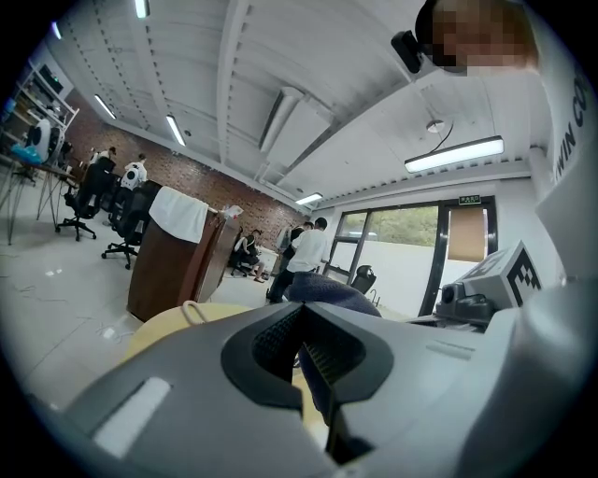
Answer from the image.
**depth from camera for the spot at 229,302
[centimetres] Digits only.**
171

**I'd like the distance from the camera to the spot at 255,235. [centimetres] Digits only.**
363

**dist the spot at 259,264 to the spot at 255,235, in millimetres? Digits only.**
797

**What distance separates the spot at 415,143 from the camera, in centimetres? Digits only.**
139

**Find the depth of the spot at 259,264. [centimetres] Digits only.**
330

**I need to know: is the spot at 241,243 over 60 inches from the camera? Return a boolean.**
true

